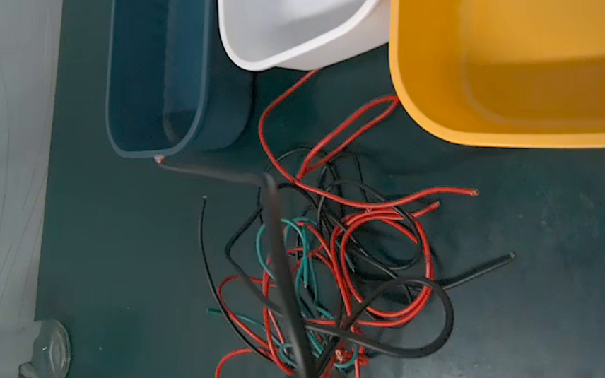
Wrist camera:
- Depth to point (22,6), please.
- About 72.3 centimeters from the camera.
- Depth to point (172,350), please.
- About 50.3 centimeters from the camera.
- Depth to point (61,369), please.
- About 64.5 centimeters from the camera.
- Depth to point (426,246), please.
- About 30.8 centimeters from the camera.
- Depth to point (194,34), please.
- About 48.5 centimeters from the camera.
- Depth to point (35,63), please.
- About 74.4 centimeters from the camera.
